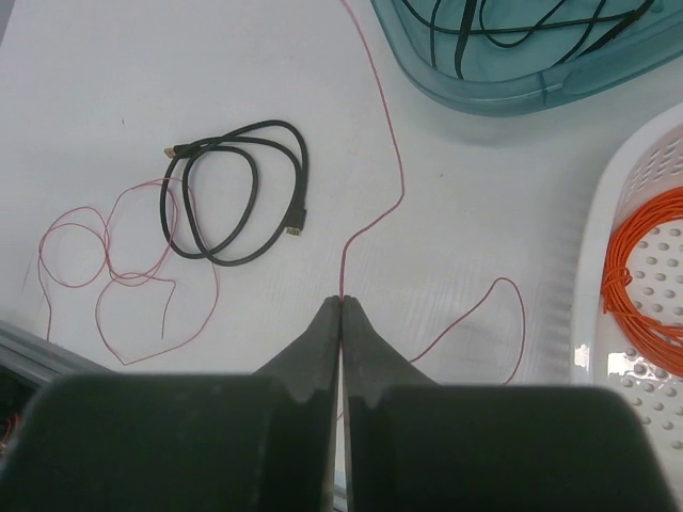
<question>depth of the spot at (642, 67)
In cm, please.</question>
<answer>About 24.6 cm.</answer>
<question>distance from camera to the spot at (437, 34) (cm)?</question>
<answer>About 36.2 cm.</answer>
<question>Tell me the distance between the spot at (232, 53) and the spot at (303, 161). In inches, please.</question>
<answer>About 6.5 in.</answer>
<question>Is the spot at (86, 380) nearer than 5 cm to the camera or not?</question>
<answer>Yes.</answer>
